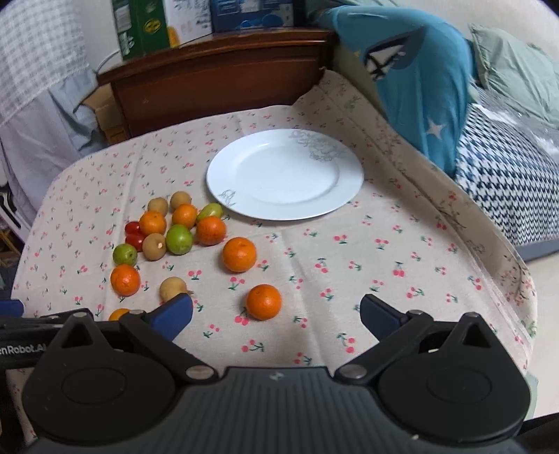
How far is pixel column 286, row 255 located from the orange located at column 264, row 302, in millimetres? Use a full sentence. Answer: The distance from pixel column 286, row 255 to the orange located at column 264, row 302 is 69 mm.
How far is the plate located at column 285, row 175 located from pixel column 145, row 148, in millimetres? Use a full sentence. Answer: The distance from the plate located at column 285, row 175 to pixel column 145, row 148 is 279 mm.
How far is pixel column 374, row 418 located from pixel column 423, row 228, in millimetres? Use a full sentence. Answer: The distance from pixel column 374, row 418 to pixel column 423, row 228 is 273 mm.
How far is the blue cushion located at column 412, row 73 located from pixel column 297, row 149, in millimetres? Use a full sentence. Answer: The distance from the blue cushion located at column 412, row 73 to pixel column 297, row 149 is 207 mm.
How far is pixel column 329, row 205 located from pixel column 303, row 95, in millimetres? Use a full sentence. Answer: The distance from pixel column 329, row 205 to pixel column 303, row 95 is 304 mm.
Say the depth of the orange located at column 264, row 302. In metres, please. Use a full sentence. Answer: The camera is separated from the orange located at column 264, row 302 by 0.200 m.
